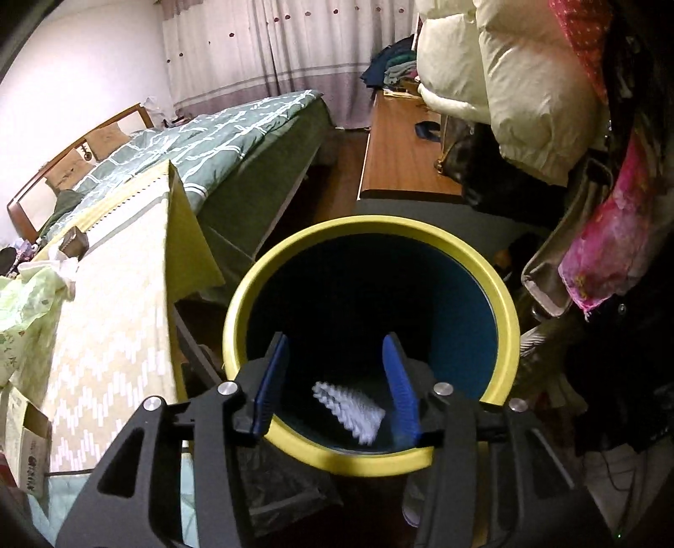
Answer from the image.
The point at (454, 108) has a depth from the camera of 23.4 centimetres.
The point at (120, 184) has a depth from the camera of 95.1 centimetres.
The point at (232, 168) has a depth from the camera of 80.6 centimetres.
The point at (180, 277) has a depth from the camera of 51.6 centimetres.
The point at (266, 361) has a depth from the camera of 9.7 centimetres.
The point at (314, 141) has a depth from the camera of 157.4 centimetres.
